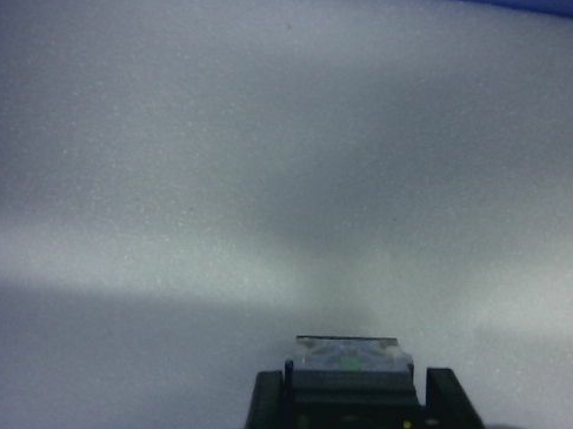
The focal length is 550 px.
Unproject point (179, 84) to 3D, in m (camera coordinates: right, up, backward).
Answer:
(-0.036, 0.044, -0.184)

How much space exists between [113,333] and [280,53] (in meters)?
0.112

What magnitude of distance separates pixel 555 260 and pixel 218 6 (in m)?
0.147

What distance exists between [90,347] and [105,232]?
0.041 metres

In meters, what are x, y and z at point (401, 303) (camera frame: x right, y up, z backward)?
(0.041, -0.032, -0.195)

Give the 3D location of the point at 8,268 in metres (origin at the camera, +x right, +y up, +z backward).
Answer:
(-0.093, -0.018, -0.190)

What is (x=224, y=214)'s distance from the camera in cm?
19.0

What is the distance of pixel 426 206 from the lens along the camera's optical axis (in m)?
0.191

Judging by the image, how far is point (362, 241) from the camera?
192 millimetres

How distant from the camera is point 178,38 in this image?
183 mm

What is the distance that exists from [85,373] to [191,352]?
37mm

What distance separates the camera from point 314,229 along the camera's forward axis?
0.191m

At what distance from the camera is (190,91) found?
18.5 centimetres

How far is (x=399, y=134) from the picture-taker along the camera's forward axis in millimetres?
188

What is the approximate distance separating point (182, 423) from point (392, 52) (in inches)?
5.93

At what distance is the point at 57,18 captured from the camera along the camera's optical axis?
0.182 m

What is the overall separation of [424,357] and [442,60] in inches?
4.18

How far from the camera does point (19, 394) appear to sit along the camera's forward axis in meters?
0.197
